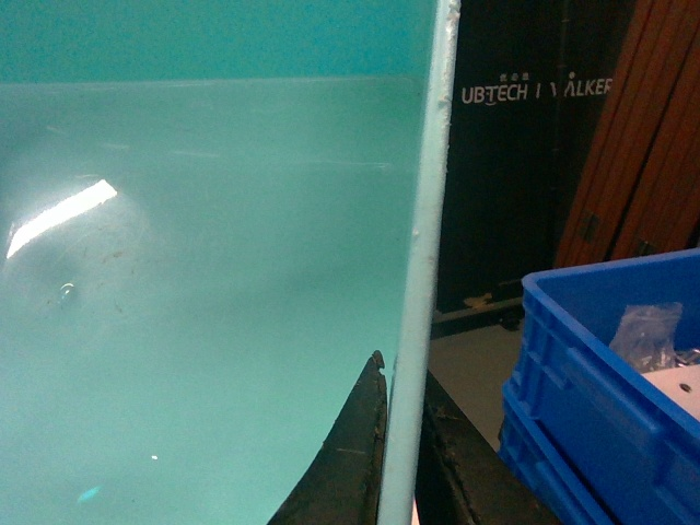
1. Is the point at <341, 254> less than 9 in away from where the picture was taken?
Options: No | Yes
Yes
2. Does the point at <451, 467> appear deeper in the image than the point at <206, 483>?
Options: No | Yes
No
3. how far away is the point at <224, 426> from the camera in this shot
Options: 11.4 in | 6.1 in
6.1 in
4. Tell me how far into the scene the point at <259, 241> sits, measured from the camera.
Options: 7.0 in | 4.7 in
7.0 in
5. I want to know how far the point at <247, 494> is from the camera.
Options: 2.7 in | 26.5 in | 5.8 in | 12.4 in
5.8 in
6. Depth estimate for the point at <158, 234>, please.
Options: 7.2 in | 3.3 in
7.2 in
